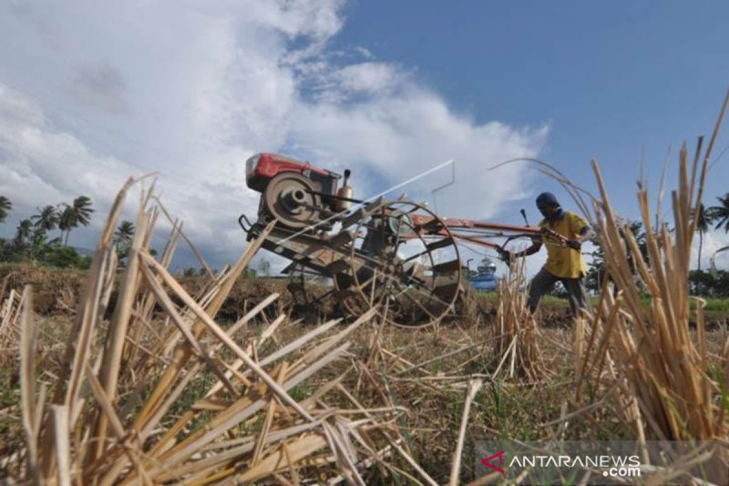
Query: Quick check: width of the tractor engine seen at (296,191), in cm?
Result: The estimated width of the tractor engine seen at (296,191) is 42.0 centimeters.
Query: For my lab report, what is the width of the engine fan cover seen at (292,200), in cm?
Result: Edge to edge, the engine fan cover seen at (292,200) spans 38.5 centimeters.
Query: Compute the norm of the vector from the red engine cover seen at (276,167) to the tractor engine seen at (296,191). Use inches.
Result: The distance separating the red engine cover seen at (276,167) and the tractor engine seen at (296,191) is roughly 13.5 inches.
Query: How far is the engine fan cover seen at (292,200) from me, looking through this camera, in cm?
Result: The engine fan cover seen at (292,200) appears at a camera distance of 358.1 centimeters.
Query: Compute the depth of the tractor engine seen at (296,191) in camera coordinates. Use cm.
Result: Along the camera's viewing axis, the tractor engine seen at (296,191) is 358.9 centimeters out.
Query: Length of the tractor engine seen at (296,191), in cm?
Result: The physical length of the tractor engine seen at (296,191) comes to roughly 67.8 centimeters.
